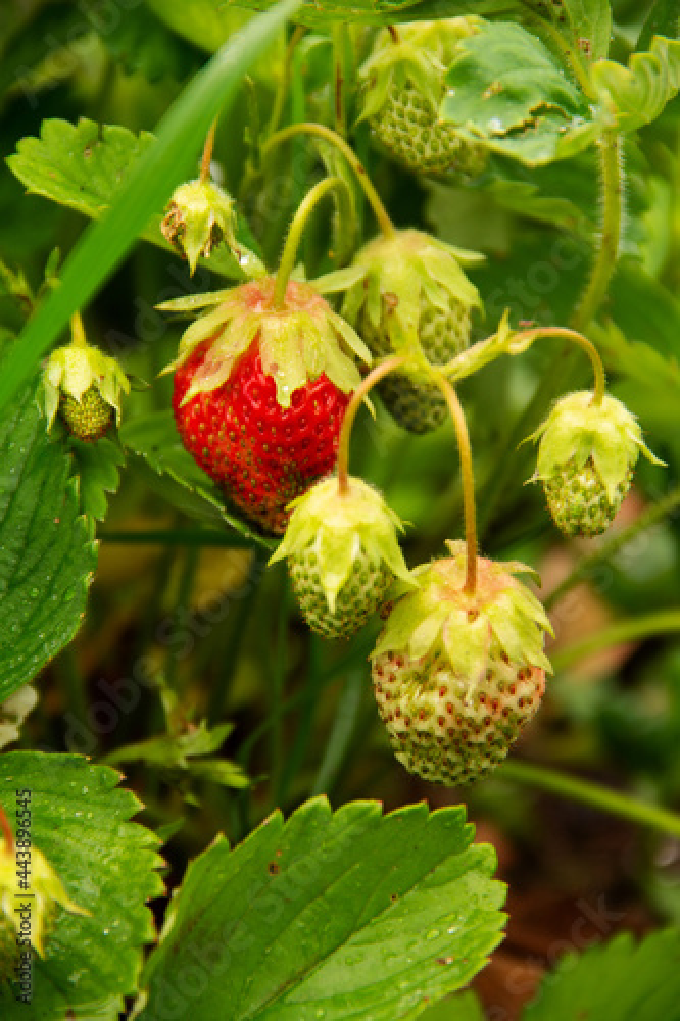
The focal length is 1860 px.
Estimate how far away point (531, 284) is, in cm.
29.2
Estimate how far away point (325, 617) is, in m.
0.206
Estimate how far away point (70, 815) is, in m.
0.215
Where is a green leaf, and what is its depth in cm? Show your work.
Location: (96, 174)
Edges: (27, 137), (256, 260)
Size in the image = √((256 − 27)² + (260 − 137)²) = 260 px
Actual size ≈ 3.3 cm
Depth = focal length × actual size / size in the image = 1860 × 3.3 / 260 = 23.6 cm
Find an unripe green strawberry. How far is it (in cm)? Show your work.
Location: (460, 668)
Edges: (435, 781), (482, 558)
Size in the image = √((482 − 435)² + (781 − 558)²) = 228 px
Actual size ≈ 2.6 cm
Depth = focal length × actual size / size in the image = 1860 × 2.6 / 228 = 21.2 cm
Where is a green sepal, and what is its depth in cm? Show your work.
Location: (276, 337)
Edges: (182, 337), (364, 344)
Size in the image = √((364 − 182)² + (344 − 337)²) = 182 px
Actual size ≈ 2.2 cm
Depth = focal length × actual size / size in the image = 1860 × 2.2 / 182 = 22.5 cm
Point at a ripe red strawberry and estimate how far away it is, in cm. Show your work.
Location: (266, 395)
Edges: (252, 519), (272, 280)
Size in the image = √((272 − 252)² + (519 − 280)²) = 240 px
Actual size ≈ 2.9 cm
Depth = focal length × actual size / size in the image = 1860 × 2.9 / 240 = 22.5 cm
